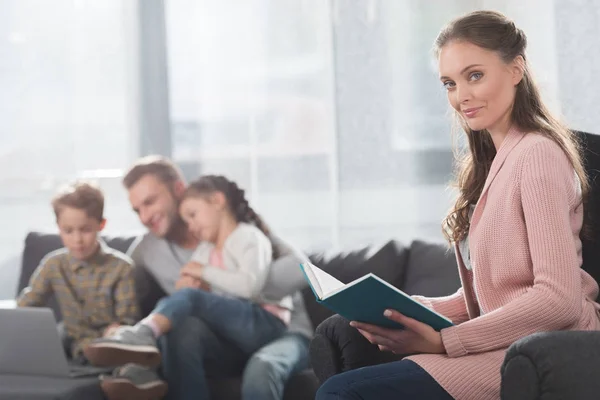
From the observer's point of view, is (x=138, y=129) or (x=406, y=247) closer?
(x=406, y=247)

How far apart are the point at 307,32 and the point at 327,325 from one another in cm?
267

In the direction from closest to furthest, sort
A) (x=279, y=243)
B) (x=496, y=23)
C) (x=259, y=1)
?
(x=496, y=23)
(x=279, y=243)
(x=259, y=1)

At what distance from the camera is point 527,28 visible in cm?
535

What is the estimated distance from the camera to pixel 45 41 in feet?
19.6

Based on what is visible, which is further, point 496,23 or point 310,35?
point 310,35

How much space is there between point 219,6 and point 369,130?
785 mm

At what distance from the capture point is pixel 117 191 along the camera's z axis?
5.94 meters

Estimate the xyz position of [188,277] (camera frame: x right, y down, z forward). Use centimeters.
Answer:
(-37, 26, 490)

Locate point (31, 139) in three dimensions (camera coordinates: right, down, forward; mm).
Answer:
(-1079, -243, 5963)

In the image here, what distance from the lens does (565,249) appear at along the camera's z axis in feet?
8.69

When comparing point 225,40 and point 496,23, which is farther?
point 225,40

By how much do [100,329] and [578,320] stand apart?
249 centimetres

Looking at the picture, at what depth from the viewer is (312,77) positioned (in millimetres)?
5823

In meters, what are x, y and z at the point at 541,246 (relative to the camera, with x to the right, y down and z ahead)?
(0.43, 0.08, 2.66)

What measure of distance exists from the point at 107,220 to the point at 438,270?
1.71 metres

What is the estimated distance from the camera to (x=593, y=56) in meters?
4.76

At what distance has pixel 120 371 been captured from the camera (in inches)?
178

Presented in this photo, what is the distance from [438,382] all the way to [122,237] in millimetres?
2912

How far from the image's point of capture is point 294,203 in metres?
5.80

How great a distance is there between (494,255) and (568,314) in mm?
225

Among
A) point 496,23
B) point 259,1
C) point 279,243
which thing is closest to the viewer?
point 496,23

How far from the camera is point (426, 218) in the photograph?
570 centimetres
